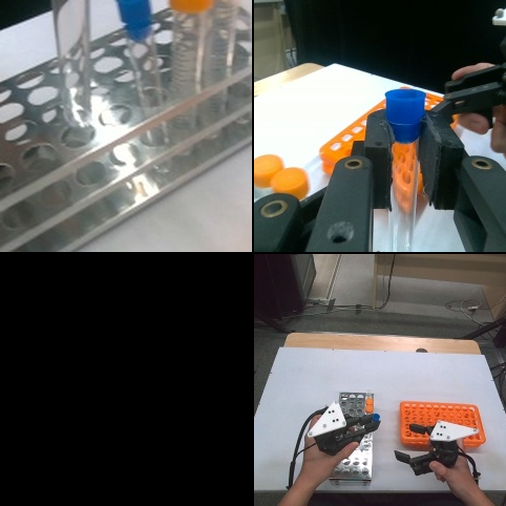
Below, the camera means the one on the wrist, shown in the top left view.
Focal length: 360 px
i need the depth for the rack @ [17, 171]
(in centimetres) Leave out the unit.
17.8

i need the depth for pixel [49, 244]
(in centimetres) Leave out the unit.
21.0

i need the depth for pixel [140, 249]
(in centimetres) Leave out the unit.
21.3

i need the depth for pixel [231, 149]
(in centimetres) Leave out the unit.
25.0

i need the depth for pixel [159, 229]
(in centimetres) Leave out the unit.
22.2

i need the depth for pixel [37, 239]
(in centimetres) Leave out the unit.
21.1

